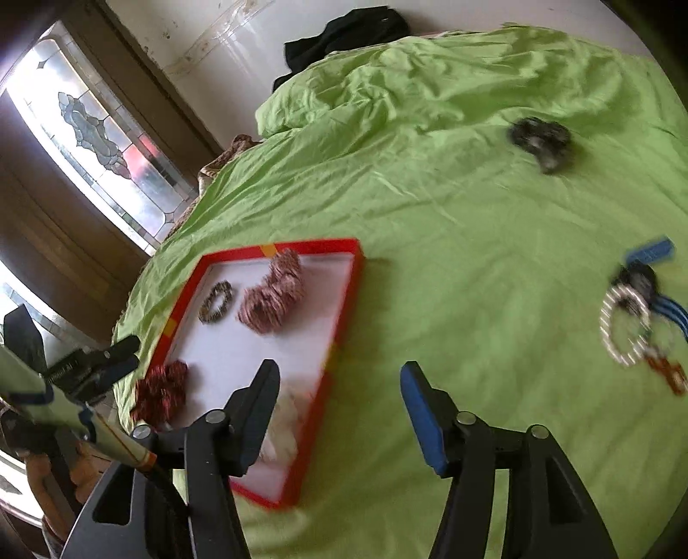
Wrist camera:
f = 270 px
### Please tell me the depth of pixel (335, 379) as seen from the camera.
8.8 inches.

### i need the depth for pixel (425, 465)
6.1 inches.

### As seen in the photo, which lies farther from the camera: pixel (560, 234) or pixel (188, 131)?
Pixel (188, 131).

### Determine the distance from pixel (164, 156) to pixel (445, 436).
50.1 inches.

